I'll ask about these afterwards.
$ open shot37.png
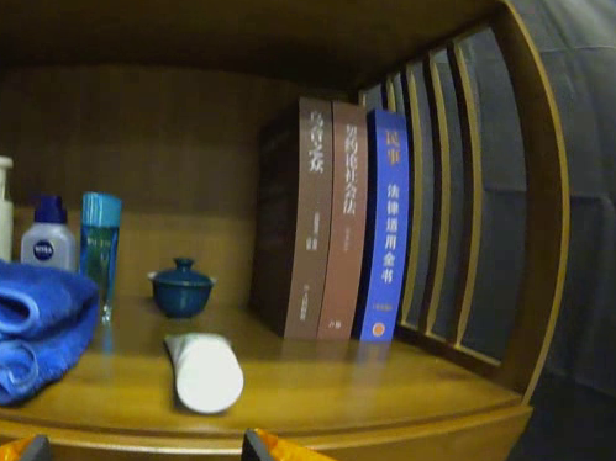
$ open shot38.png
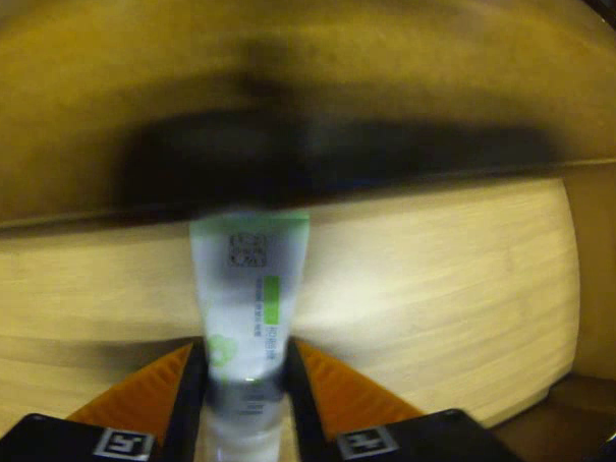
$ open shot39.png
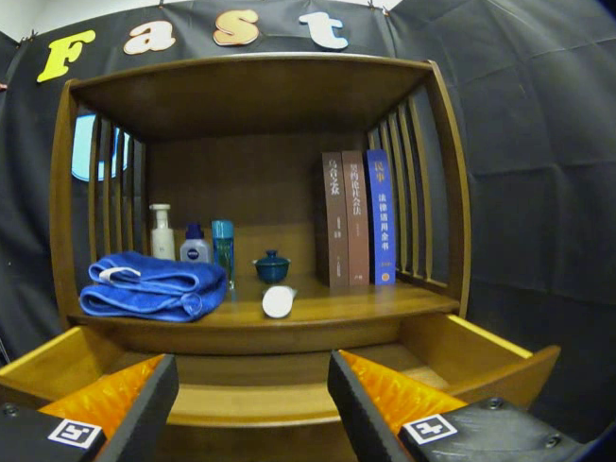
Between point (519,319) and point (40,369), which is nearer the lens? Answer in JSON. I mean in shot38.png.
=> {"value": "point (40,369)"}
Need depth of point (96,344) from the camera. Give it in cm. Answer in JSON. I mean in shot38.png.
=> {"value_cm": 12.9}
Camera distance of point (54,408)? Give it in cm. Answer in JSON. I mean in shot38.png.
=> {"value_cm": 12.4}
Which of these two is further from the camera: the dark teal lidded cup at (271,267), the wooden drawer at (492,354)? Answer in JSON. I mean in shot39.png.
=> {"value": "dark teal lidded cup"}
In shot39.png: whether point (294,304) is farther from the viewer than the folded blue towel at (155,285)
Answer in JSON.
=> {"value": true}
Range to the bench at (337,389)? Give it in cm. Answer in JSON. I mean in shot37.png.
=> {"value_cm": 25.2}
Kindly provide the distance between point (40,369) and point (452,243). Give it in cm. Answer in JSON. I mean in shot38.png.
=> {"value_cm": 23.5}
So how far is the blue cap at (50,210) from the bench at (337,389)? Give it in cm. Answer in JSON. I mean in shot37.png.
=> {"value_cm": 32.9}
